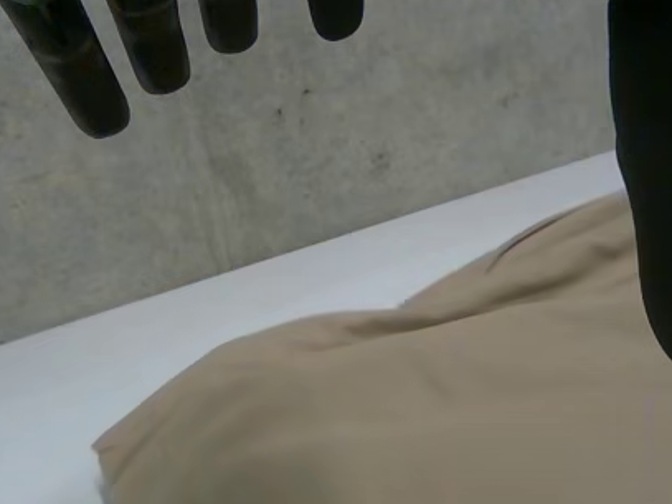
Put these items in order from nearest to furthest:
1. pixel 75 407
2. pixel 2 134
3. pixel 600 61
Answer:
pixel 75 407 → pixel 2 134 → pixel 600 61

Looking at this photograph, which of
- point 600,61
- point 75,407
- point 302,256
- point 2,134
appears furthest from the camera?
point 600,61

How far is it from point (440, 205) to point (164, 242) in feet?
1.120

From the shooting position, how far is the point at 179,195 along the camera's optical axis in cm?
67.6

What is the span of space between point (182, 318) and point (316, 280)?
0.136 m

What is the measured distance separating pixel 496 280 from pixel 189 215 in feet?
1.057

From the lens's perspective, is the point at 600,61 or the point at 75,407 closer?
the point at 75,407

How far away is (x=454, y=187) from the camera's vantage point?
83.2cm

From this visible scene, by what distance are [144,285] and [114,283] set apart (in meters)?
0.029

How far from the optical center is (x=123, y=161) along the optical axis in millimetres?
647

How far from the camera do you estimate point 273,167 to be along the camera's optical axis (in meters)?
0.718

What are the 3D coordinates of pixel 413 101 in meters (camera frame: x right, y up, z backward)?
(0.093, 0.180, -0.785)

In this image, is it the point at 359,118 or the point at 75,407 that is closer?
the point at 75,407

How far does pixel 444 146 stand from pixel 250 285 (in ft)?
1.042

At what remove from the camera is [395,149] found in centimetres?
78.5

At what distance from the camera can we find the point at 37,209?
617 mm

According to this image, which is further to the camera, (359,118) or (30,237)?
(359,118)

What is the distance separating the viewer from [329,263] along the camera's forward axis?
27.09 inches

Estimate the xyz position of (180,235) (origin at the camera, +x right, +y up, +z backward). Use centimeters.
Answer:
(-16.2, 1.7, -68.3)

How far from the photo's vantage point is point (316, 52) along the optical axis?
0.720 m

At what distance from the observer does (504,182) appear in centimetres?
86.5

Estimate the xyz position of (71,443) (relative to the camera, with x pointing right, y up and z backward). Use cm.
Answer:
(-17.2, -12.5, -42.0)

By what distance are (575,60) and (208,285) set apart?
588 millimetres
